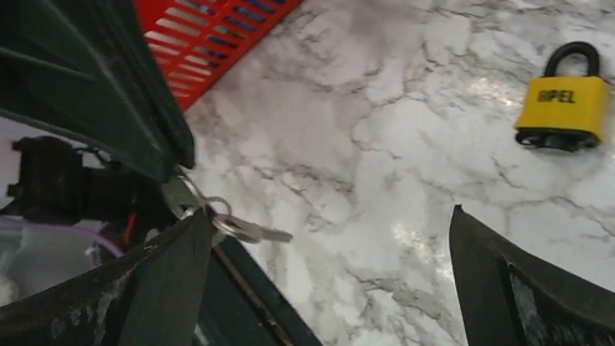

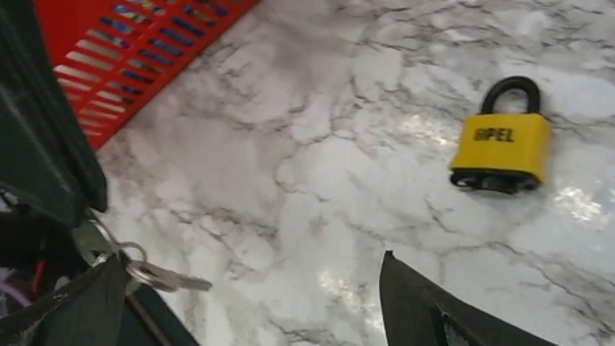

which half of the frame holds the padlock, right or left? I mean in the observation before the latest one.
right

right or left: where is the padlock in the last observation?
right

